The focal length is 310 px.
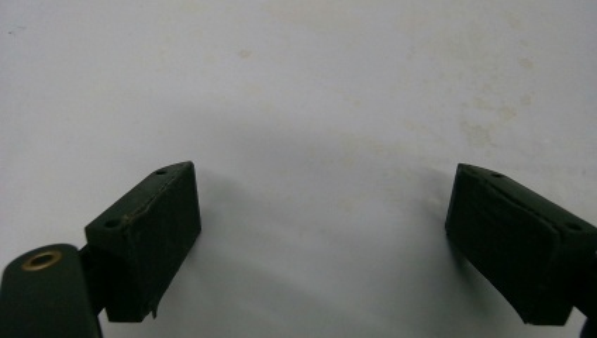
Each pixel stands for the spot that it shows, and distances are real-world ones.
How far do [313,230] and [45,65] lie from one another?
0.137m

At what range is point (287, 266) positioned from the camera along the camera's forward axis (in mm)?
99

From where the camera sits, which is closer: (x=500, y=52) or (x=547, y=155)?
(x=547, y=155)

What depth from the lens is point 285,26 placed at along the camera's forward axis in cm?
14.7

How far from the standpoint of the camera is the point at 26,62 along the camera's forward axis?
0.134m

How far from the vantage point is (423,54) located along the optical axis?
14.2 cm

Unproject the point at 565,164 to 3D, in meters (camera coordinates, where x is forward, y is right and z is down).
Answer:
(0.118, 0.104, -0.002)

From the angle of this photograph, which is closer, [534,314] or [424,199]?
[534,314]

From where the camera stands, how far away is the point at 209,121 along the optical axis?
0.402ft

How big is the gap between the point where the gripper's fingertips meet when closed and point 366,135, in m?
0.028

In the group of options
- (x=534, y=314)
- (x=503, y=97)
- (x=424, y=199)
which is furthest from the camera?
(x=503, y=97)

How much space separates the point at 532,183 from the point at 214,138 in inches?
4.80

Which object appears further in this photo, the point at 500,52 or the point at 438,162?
the point at 500,52

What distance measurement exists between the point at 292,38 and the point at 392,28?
0.049 meters

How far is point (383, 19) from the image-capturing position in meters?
0.151

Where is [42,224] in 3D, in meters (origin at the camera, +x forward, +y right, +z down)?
(0.103, -0.086, 0.019)

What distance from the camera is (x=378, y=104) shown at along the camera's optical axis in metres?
0.128

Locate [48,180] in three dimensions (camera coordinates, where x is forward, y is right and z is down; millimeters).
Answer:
(110, -90, 4)

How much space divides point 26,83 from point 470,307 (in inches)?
7.47

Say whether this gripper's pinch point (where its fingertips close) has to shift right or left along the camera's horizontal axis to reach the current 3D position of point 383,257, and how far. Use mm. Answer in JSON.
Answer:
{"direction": "right", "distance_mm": 19}

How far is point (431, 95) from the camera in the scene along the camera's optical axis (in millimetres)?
131

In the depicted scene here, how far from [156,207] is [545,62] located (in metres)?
0.174

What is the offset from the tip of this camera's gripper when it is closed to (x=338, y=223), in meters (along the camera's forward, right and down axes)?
(-0.007, 0.005, 0.012)

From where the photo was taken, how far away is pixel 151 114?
4.86 inches

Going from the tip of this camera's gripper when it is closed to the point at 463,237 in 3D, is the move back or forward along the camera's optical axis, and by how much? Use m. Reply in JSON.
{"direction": "back", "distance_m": 0.028}

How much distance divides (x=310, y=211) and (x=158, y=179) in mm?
51

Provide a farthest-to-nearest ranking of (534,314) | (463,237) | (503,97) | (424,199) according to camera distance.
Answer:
(503,97), (424,199), (463,237), (534,314)
